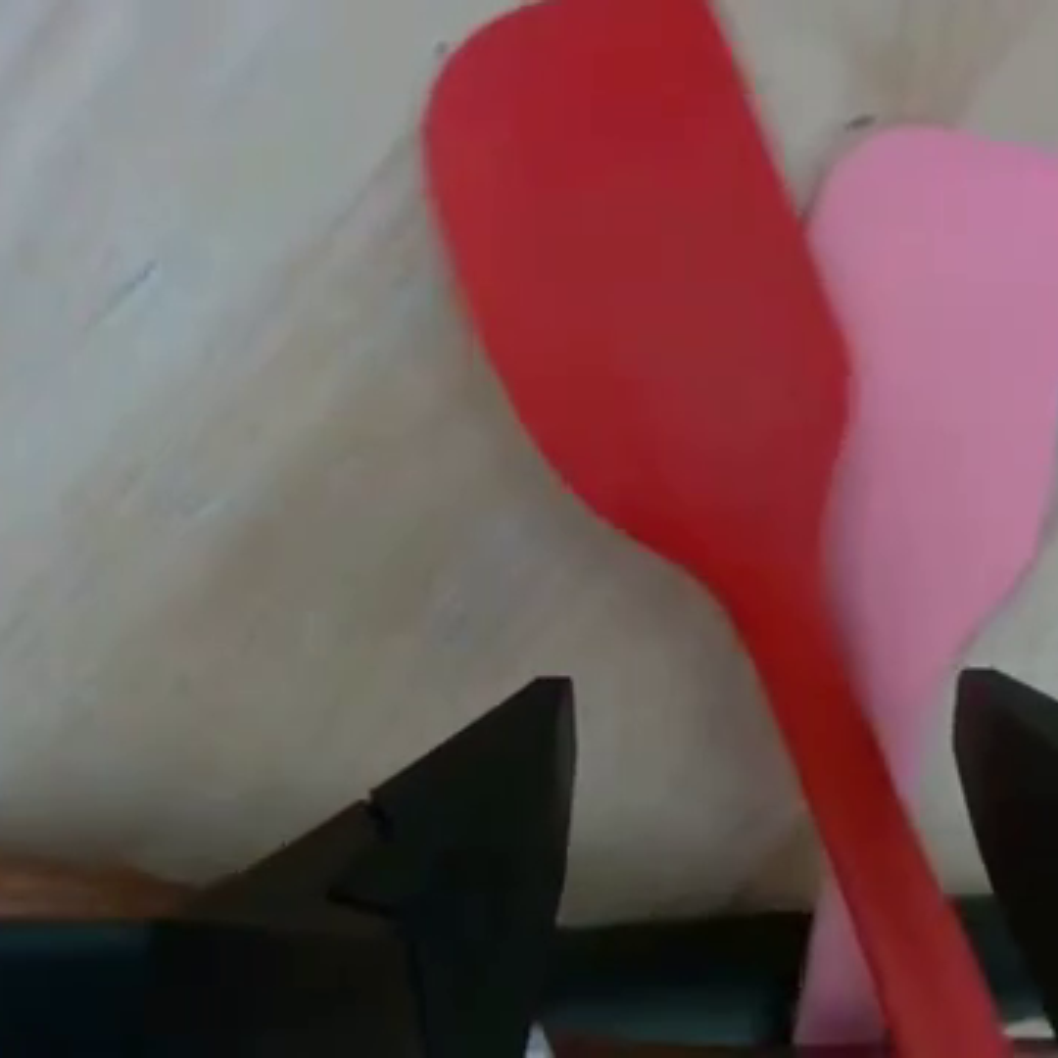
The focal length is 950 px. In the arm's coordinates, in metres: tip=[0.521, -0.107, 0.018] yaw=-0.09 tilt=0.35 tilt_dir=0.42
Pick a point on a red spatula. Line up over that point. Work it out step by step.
Red spatula: pixel (662, 383)
Where the gripper would land: (746, 694)
Offset right in the picture ≈ -0.009 m
Offset up in the picture ≈ 0.036 m
Picture right, in the arm's axes = (cos(yaw), sin(yaw)) = (cos(-0.09), sin(-0.09)) = (0.996, -0.090)
Picture up, in the arm's axes = (-sin(yaw), cos(yaw)) = (0.090, 0.996)
Move = offset right · picture right + offset up · picture up = -0.009 · (0.996, -0.090) + 0.036 · (0.090, 0.996) = (-0.006, 0.037) m
Goal = tip + move = (0.521, -0.107) + (-0.006, 0.037) = (0.515, -0.070) m
Length of the move = √((-0.006)² + 0.037²) = 0.037 m
Lined up before moving (within 0.02 m)? 0.037 ≥ 0.02, so no
